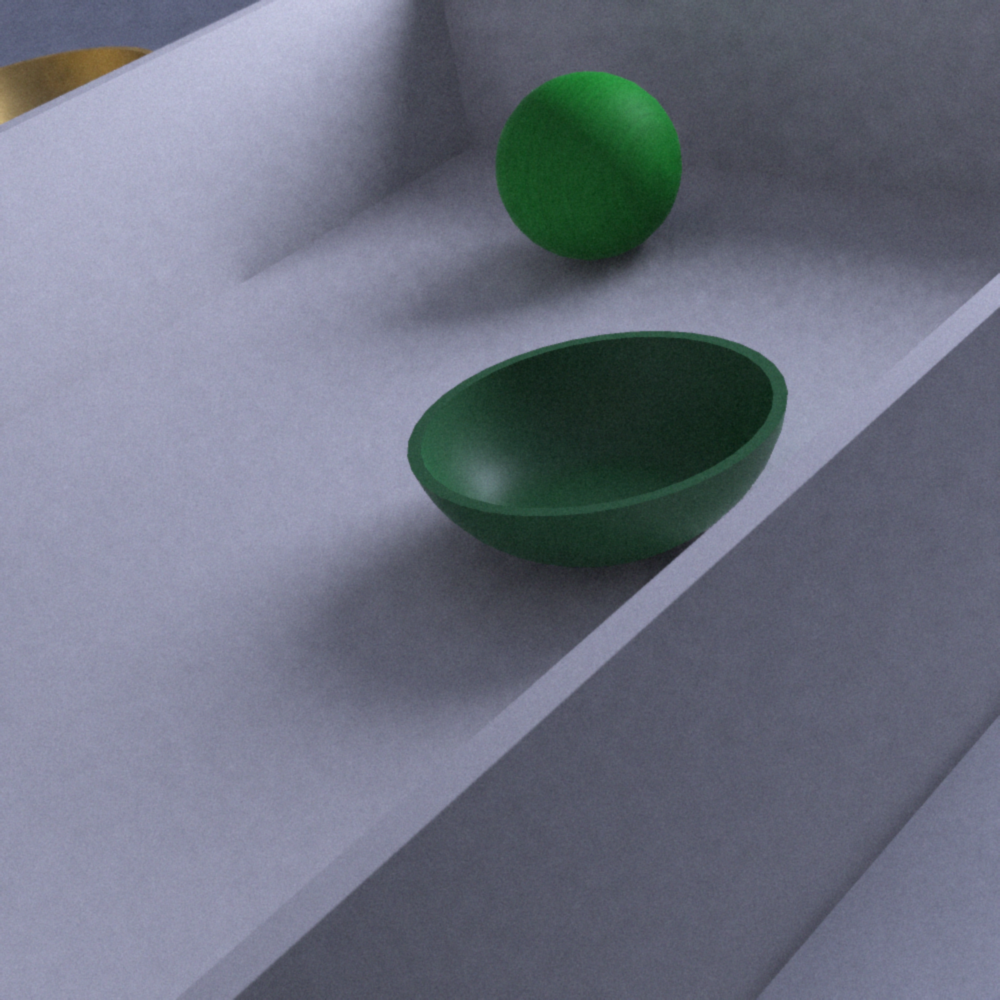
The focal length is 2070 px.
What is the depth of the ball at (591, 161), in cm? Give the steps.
Actual size ≈ 5.0 cm
Edge pixels: (522, 231), (654, 99)
Size in the image = √((654 − 522)² + (231 − 99)²) = 187 px
Distance = focal length × actual size ÷ size in the image = 2070 × 5.0 ÷ 187 = 55.3 cm
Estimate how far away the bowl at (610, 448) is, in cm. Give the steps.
Actual size ≈ 7.5 cm
Edge pixels: (419, 482), (783, 419)
Size in the image = √((783 − 419)² + (482 − 419)²) = 369 px
Distance = focal length × actual size ÷ size in the image = 2070 × 7.5 ÷ 369 = 42.1 cm
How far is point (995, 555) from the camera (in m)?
0.353
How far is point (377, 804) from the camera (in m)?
0.373
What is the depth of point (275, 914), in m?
0.237
